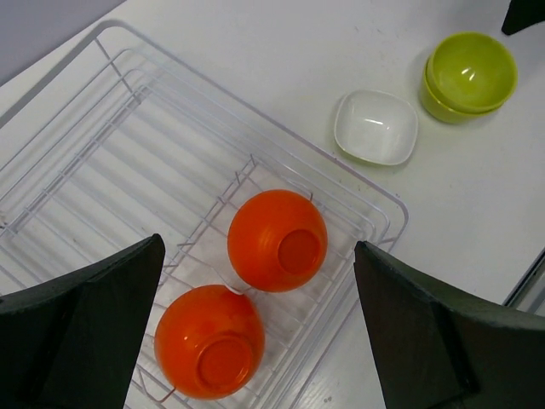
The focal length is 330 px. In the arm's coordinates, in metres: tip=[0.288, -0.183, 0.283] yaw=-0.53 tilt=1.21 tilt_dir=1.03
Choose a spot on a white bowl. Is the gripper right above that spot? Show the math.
White bowl: at (375, 127)
Spot straight below the gripper: (264, 286)
Gap right in the image: about 0.151 m
Gap up in the image: about 0.223 m
Image right, in the arm's axes = (cos(yaw), sin(yaw)) = (cos(-0.53), sin(-0.53)) = (0.863, -0.506)
Image up, in the arm's axes = (-sin(yaw), cos(yaw)) = (0.506, 0.863)
Move = gap right * image right + gap up * image up = 0.151 * (0.863, -0.506) + 0.223 * (0.506, 0.863) = (0.243, 0.116) m
Goal = tip + move = (0.288, -0.183) + (0.243, 0.116) = (0.531, -0.067) m
Length of the move = sqrt(0.243^2 + 0.116^2) = 0.269 m
Lined up (within 0.02 m)? 0.269 >= 0.02, so no
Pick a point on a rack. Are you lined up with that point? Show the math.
Rack: at (128, 162)
Spot straight below the gripper: (264, 286)
Gap right in the image: about -0.189 m
Gap up in the image: about 0.169 m
Image right, in the arm's axes = (cos(yaw), sin(yaw)) = (cos(-0.53), sin(-0.53)) = (0.863, -0.506)
Image up, in the arm's axes = (-sin(yaw), cos(yaw)) = (0.506, 0.863)
Move = gap right * image right + gap up * image up = -0.189 * (0.863, -0.506) + 0.169 * (0.506, 0.863) = (-0.078, 0.241) m
Goal = tip + move = (0.288, -0.183) + (-0.078, 0.241) = (0.210, 0.058) m
Length of the move = sqrt((-0.078)^2 + 0.241^2) = 0.253 m
Lined up (within 0.02 m)? 0.253 >= 0.02, so no
